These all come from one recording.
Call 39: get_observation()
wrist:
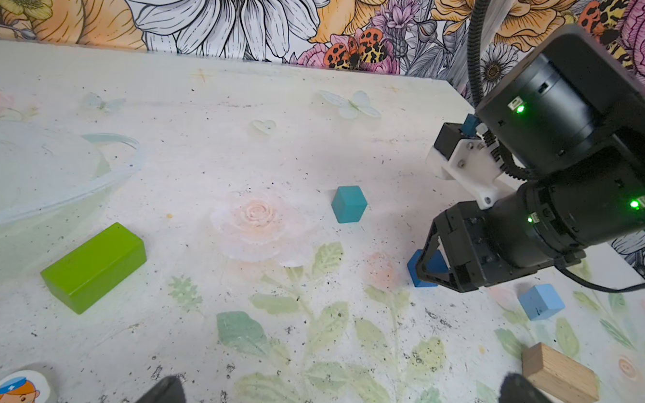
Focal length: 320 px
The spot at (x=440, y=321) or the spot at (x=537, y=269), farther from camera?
Between the spot at (x=440, y=321) and the spot at (x=537, y=269), the greater distance from the camera belongs to the spot at (x=440, y=321).
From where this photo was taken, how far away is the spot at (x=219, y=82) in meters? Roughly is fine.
The scene depth at the spot at (x=219, y=82) is 0.52 m.
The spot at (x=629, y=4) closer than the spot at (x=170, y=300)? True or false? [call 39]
false
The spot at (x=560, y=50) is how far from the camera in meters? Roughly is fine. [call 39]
The depth of the spot at (x=560, y=50) is 0.17 m.
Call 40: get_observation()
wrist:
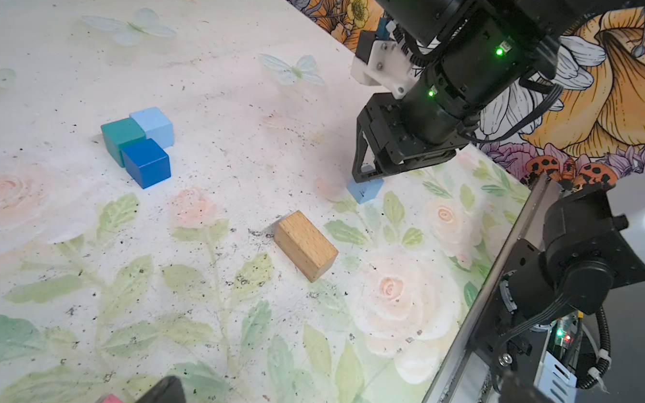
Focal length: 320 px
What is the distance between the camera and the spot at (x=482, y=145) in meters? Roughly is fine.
The camera sees the spot at (x=482, y=145) at a depth of 0.64 m.
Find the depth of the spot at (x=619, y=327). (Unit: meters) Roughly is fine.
In camera coordinates, the spot at (x=619, y=327) has a depth of 0.39 m.
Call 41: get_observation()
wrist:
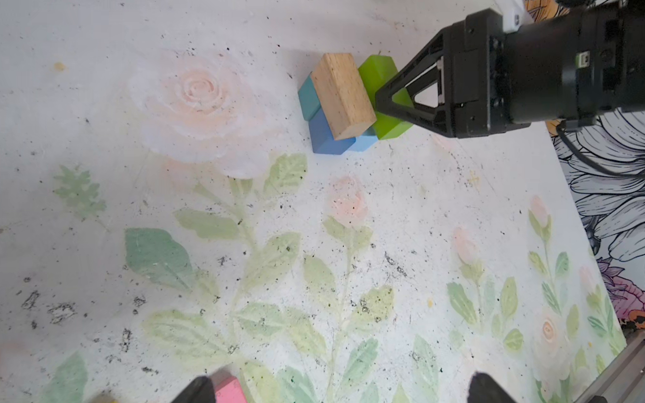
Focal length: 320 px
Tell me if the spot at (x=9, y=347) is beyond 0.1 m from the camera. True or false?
true
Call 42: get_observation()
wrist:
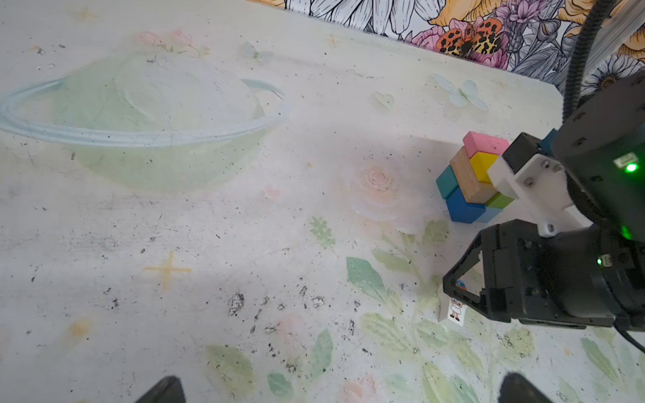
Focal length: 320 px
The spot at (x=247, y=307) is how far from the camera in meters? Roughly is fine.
Along the camera's viewing axis, the spot at (x=247, y=307) is 0.27 m out.
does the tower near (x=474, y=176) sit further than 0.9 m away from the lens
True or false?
false
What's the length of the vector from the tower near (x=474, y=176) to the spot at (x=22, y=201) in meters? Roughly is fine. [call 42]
From the tower near (x=474, y=176) to the spot at (x=22, y=201) it is 0.42 m.
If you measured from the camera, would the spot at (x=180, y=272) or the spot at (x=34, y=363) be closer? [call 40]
Comparing how far the spot at (x=180, y=272) and the spot at (x=34, y=363) are from the camera, the nearer is the spot at (x=34, y=363).
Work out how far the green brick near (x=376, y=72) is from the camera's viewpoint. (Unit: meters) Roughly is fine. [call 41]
The camera's distance to the green brick near (x=376, y=72) comes out to 0.28 m.
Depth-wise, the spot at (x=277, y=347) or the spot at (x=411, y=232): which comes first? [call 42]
Of the spot at (x=277, y=347) and the spot at (x=411, y=232), the camera is closer to the spot at (x=277, y=347).
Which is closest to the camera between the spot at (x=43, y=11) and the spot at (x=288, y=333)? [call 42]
Weighing the spot at (x=43, y=11) against the spot at (x=288, y=333) for camera distance, the nearer is the spot at (x=288, y=333).
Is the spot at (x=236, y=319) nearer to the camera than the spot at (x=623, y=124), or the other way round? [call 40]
Of the spot at (x=623, y=124) and the spot at (x=236, y=319), the camera is closer to the spot at (x=236, y=319).
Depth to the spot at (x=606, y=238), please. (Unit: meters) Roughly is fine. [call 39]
The spot at (x=606, y=238) lies at roughly 0.20 m from the camera.
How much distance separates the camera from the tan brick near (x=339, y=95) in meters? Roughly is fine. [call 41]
Measured from the camera, the tan brick near (x=339, y=95) is 0.26 m away.
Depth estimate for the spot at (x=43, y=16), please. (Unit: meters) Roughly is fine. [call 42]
Relative to the camera, the spot at (x=43, y=16) sits at a depth of 0.38 m.
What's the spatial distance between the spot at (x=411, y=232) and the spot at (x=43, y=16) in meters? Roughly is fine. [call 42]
The straight-line distance between the spot at (x=411, y=232) and the spot at (x=43, y=16) is 0.46 m.
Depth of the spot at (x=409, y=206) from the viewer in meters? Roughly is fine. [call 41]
The camera sees the spot at (x=409, y=206) at a depth of 0.34 m.
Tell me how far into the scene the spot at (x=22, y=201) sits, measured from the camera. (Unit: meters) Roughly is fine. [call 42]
The scene depth at the spot at (x=22, y=201) is 0.27 m.
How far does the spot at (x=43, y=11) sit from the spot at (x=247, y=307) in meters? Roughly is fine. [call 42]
The spot at (x=247, y=307) and the spot at (x=43, y=11) are 0.39 m apart.
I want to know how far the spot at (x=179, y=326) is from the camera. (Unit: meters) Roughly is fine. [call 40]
Looking through the camera, the spot at (x=179, y=326) is about 0.27 m away.
